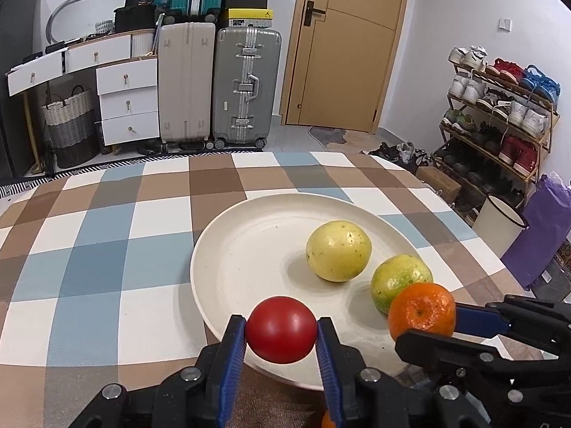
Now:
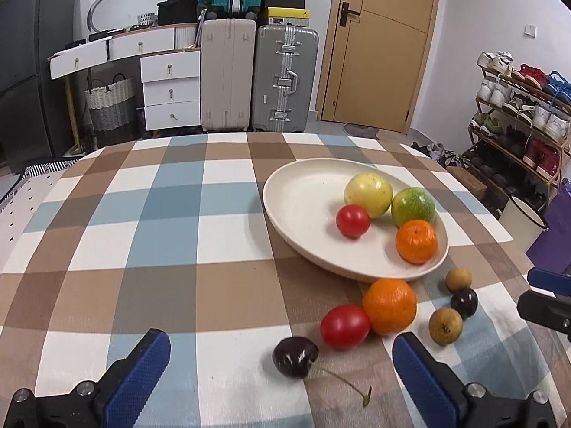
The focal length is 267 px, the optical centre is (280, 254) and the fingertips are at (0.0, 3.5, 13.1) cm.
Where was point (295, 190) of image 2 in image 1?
[239, 242]
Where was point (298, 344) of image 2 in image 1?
out of view
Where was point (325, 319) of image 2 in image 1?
out of view
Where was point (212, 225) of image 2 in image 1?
[135, 303]
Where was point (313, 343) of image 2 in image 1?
out of view
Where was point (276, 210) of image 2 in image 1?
[211, 278]
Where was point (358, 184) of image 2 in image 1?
[326, 240]
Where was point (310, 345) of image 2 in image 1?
out of view
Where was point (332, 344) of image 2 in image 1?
out of view
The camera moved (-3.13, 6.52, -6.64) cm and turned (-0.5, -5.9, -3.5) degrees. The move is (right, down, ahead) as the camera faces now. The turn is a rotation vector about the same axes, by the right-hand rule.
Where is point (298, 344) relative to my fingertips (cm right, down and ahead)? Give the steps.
Same point in image 1: out of view, so can't triangulate
Depth ≈ 17.0 cm
Right of the camera ≈ 1.2 cm
Down from the camera ≈ 5.9 cm
From the fingertips = (right, down, depth) - fingertips = (1.2, 5.9, 17.0) - (0.0, 3.5, 13.1) = (1.2, 2.4, 3.9) cm
Would closing now pinch that exact spot? no
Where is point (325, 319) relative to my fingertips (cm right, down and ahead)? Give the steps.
Same point in image 1: out of view, so can't triangulate
Depth ≈ 18.9 cm
Right of the camera ≈ 3.3 cm
Down from the camera ≈ 4.7 cm
From the fingertips = (right, down, depth) - fingertips = (3.3, 4.7, 18.9) - (0.0, 3.5, 13.1) = (3.3, 1.2, 5.8) cm
Would closing now pinch that exact spot? no
